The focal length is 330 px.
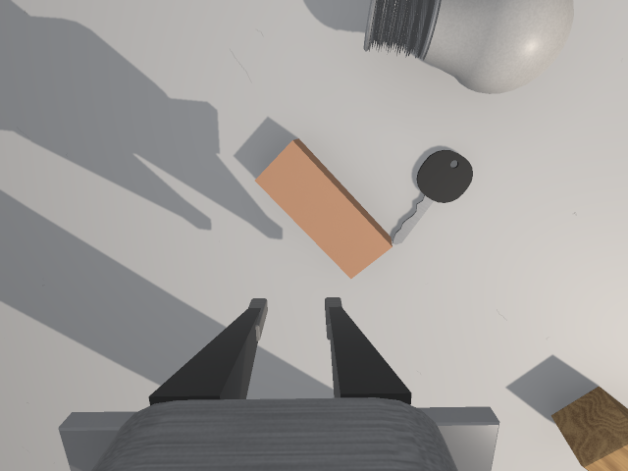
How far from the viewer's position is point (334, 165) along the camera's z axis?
0.182 m

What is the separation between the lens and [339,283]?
0.206 m

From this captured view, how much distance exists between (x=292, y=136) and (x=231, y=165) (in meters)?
0.041

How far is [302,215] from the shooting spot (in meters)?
0.178

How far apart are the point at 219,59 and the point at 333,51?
0.060 meters

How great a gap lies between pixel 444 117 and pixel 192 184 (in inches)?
5.77

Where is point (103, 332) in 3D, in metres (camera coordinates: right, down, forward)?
(-0.163, 0.075, 0.253)

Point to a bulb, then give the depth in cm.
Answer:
(475, 37), 12.0 cm

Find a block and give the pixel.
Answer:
(324, 209)

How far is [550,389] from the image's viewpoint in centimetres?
20.6

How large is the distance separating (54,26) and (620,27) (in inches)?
11.07

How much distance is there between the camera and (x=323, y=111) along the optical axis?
0.173 m

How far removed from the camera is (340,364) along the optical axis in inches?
4.09

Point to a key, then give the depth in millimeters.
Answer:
(438, 185), 174 millimeters

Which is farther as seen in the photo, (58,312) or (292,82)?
(58,312)

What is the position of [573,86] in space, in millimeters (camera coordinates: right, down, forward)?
(121, -69, 152)

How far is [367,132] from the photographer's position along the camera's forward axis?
17.3 cm

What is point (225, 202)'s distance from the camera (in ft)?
0.656

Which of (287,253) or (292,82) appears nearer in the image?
(292,82)
